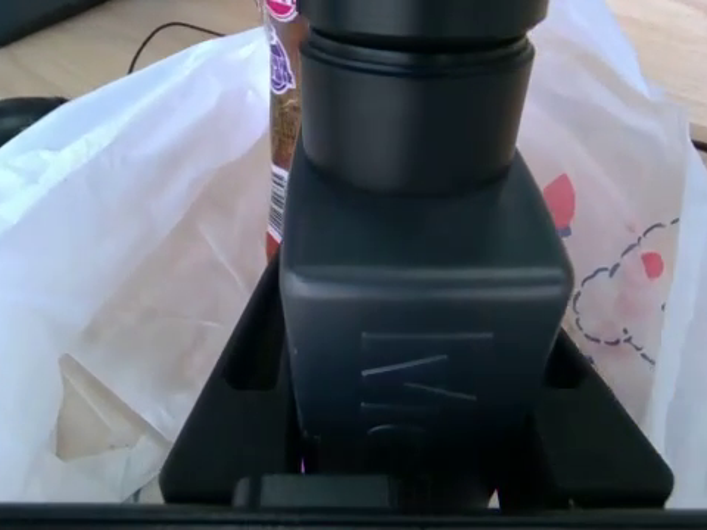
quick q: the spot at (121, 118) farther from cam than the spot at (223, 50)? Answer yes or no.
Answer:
no
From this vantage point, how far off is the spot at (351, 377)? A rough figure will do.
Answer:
6 centimeters
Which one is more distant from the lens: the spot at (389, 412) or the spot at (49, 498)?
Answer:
the spot at (49, 498)
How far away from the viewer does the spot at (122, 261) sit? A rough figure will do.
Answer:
18 centimeters
